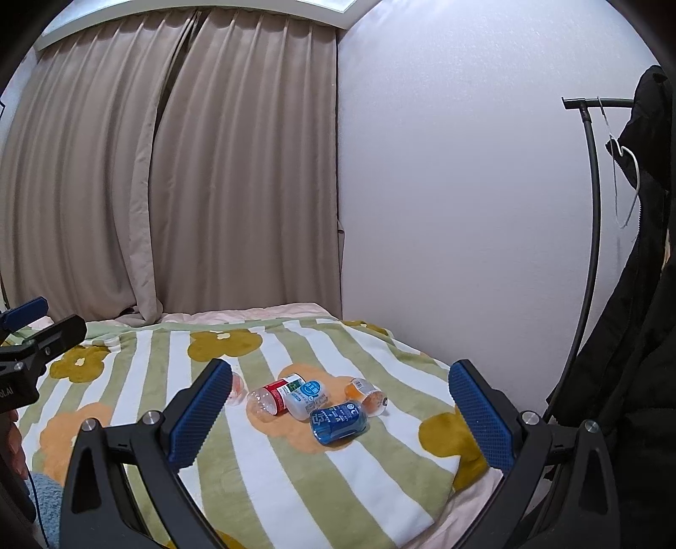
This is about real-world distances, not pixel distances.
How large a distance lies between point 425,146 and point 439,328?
636mm

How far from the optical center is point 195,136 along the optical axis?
0.959 metres

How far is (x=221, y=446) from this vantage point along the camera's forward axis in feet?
1.187

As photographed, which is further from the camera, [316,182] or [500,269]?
[316,182]

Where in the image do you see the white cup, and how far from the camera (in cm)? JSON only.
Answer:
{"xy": [306, 397], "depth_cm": 46.2}

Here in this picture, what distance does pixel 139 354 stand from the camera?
24.18 inches

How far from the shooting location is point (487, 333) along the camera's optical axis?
0.671 meters

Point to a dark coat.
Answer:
(647, 296)

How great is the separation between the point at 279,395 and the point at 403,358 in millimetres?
377

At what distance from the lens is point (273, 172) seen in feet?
3.770

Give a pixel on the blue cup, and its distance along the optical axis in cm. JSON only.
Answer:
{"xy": [338, 422], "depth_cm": 38.9}

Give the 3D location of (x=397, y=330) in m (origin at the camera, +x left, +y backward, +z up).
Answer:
(-0.250, -1.040, -0.177)

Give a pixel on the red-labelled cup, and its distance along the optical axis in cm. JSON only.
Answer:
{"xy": [273, 395], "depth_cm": 47.1}

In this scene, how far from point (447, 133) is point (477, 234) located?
0.345m

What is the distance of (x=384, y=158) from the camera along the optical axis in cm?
96.2

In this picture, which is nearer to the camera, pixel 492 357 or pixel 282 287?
pixel 492 357

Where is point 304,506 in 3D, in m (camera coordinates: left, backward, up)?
(0.046, -0.262, -0.307)

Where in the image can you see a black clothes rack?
(596, 211)

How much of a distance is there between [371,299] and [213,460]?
95.6cm

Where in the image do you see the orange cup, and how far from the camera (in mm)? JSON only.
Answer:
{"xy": [368, 395], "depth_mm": 461}

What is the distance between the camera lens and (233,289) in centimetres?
121.8

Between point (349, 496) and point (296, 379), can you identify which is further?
point (296, 379)

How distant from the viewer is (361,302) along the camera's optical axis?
1.260 metres
